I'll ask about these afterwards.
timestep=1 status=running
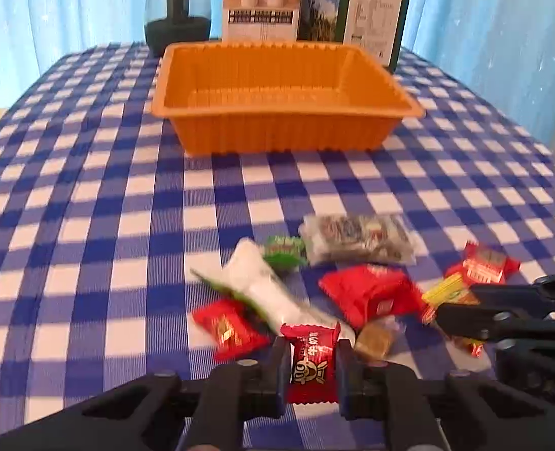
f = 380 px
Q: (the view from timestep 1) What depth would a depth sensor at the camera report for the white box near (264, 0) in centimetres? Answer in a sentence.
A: Relative to the camera, the white box near (264, 0) sits at a depth of 57.0 centimetres.
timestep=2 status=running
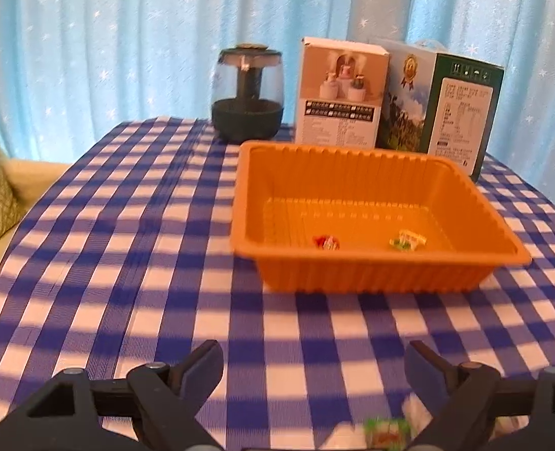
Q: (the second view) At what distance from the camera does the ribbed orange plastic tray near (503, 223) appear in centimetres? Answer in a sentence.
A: The ribbed orange plastic tray near (503, 223) lies at roughly 34.2 centimetres from the camera.
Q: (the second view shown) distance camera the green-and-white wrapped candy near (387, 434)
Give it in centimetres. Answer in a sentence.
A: The range from the camera to the green-and-white wrapped candy near (387, 434) is 20.6 centimetres.
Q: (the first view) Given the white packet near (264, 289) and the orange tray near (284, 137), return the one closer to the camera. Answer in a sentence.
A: Depth-wise, of the white packet near (264, 289) and the orange tray near (284, 137), the nearer is the white packet.
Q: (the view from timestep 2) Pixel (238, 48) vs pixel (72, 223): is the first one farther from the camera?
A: Yes
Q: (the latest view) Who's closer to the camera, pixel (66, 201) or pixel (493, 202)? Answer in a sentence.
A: Pixel (66, 201) and pixel (493, 202) differ in depth, and the closer of them is pixel (66, 201).
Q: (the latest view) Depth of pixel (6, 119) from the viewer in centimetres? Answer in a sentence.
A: The distance between the lens and pixel (6, 119) is 105.7 centimetres.
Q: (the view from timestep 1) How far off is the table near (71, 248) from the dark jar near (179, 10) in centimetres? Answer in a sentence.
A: A straight line from the dark jar near (179, 10) to the table near (71, 248) would be 53.4 centimetres long.
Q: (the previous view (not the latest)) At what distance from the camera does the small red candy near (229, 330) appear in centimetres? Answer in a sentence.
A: The small red candy near (229, 330) is at a depth of 21.6 centimetres.
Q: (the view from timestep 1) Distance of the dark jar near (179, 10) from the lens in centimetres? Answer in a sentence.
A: The estimated depth of the dark jar near (179, 10) from the camera is 61.2 centimetres.
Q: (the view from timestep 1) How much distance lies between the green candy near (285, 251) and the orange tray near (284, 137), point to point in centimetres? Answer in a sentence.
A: The green candy near (285, 251) and the orange tray near (284, 137) are 15.2 centimetres apart.
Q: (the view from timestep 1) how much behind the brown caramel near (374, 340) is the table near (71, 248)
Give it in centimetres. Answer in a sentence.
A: Relative to the brown caramel near (374, 340), the table near (71, 248) is further back by 6.3 centimetres.
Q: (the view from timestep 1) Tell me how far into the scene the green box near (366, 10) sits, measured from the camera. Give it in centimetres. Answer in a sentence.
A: Relative to the camera, the green box near (366, 10) sits at a depth of 53.3 centimetres.
